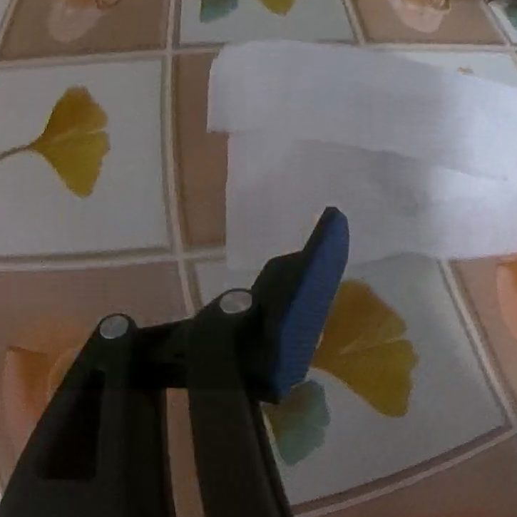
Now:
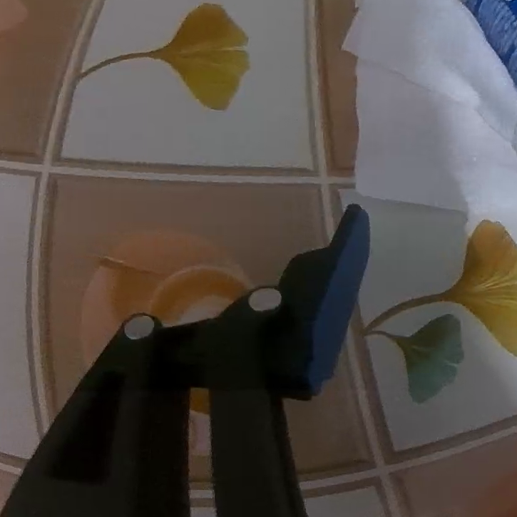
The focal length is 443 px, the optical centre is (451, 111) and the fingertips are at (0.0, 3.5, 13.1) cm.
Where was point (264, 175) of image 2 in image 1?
[127, 257]
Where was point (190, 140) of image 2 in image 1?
[64, 229]
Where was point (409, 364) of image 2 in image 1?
[276, 429]
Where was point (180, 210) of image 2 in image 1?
[61, 296]
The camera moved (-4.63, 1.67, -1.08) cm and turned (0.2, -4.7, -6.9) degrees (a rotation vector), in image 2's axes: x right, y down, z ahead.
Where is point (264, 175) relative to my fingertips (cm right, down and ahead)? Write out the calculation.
In image 1: (127, 257)
Lens distortion: too large to triangulate
Depth ≈ 13.6 cm
Right of the camera ≈ -6.2 cm
Down from the camera ≈ 2.1 cm
From the fingertips = (right, down, depth) - fingertips = (-6.2, 2.1, 13.6) - (0.0, 3.5, 13.1) = (-6.2, -1.4, 0.5) cm
Would the fingertips close on that exact spot? no
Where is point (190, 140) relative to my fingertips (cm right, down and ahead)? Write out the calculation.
In image 1: (64, 229)
Lens distortion: too large to triangulate
Depth ≈ 13.0 cm
Right of the camera ≈ -8.8 cm
Down from the camera ≈ 1.0 cm
From the fingertips = (right, down, depth) - fingertips = (-8.8, 1.0, 13.0) - (0.0, 3.5, 13.1) = (-8.8, -2.5, -0.1) cm
Would the fingertips close on that exact spot? no
